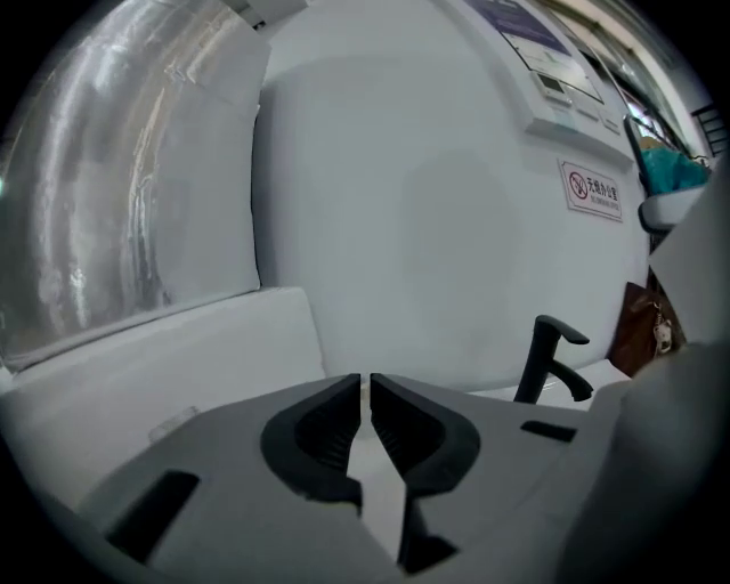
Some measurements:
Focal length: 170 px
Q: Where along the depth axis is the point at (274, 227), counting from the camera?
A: around 33.3 centimetres
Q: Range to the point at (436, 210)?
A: around 27.0 centimetres
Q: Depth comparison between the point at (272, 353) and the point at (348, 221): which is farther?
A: the point at (348, 221)
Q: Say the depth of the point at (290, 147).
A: around 30.0 centimetres
